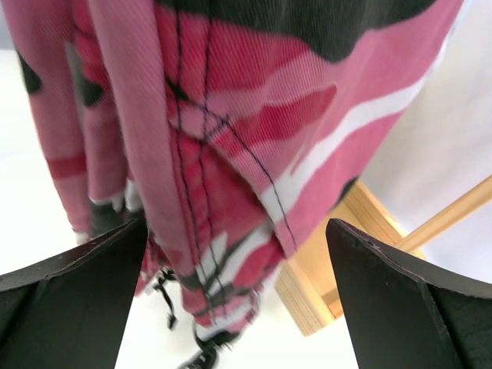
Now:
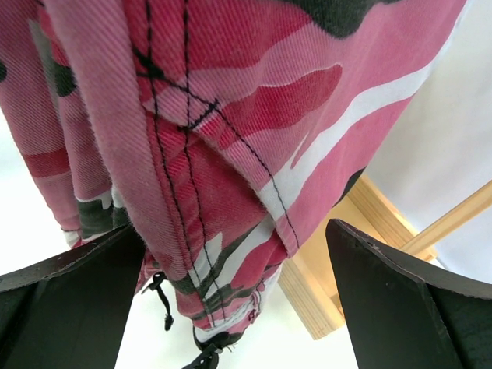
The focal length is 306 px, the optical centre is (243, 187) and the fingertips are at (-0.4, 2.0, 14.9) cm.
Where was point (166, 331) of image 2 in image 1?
[168, 329]
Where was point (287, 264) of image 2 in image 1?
[283, 265]
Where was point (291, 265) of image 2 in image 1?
[284, 265]
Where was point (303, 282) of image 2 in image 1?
[295, 281]
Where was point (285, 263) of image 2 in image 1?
[281, 264]
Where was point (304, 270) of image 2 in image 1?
[297, 270]
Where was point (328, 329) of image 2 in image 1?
[317, 326]
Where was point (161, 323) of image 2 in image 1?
[163, 321]
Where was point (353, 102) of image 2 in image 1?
[347, 115]
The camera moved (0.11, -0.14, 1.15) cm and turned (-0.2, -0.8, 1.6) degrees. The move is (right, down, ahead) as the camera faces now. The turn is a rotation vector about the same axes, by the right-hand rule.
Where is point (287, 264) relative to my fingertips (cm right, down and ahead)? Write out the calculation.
In image 1: (283, 265)
Lens distortion: small
Corrected for the turn = (283, 265) rotated by (0.2, 0.8, -1.6) degrees = (289, 263)
Disparity in x = 289 - 287 = 2 px, too small to triangulate
Depth ≈ 37.2 cm
Right of the camera = (x - centre x) × depth / focal length = (287 - 243) × 37.2 / 306 = 5.3 cm
Down from the camera = (y - centre y) × depth / focal length = (264 - 187) × 37.2 / 306 = 9.4 cm
Offset = (right, down, depth) - fingertips = (5.3, 9.4, 37.2) - (-0.4, 2.0, 14.9) = (5.7, 7.4, 22.3) cm
Between the fingers? no
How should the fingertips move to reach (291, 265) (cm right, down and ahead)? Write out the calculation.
In image 1: (284, 265)
Lens distortion: small
Corrected for the turn = (284, 265) rotated by (0.2, 0.8, -1.6) degrees = (290, 263)
Disparity in y = 263 - 265 = -2 px, too small to triangulate
Depth ≈ 36.6 cm
Right of the camera ≈ 5.8 cm
Down from the camera ≈ 9.5 cm
Offset = (right, down, depth) - fingertips = (5.8, 9.5, 36.6) - (-0.4, 2.0, 14.9) = (6.2, 7.5, 21.7) cm
Between the fingers? no
